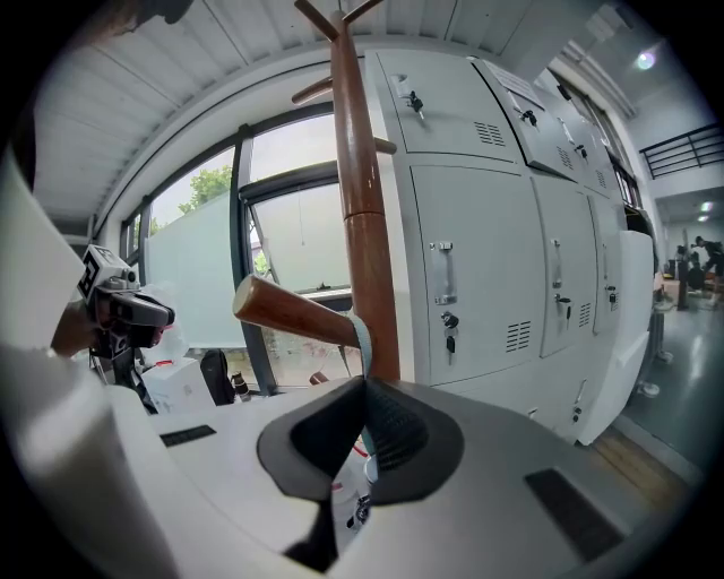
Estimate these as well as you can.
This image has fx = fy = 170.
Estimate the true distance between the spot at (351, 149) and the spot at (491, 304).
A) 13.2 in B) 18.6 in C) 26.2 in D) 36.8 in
A)
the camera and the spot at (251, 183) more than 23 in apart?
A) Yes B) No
A)
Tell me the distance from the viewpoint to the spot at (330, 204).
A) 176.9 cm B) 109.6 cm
B)
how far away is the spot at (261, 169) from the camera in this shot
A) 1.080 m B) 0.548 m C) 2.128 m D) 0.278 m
A)
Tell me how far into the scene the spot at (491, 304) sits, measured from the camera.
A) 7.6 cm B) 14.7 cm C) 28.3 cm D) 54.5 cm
C)
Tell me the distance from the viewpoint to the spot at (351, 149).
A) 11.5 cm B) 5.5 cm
A)
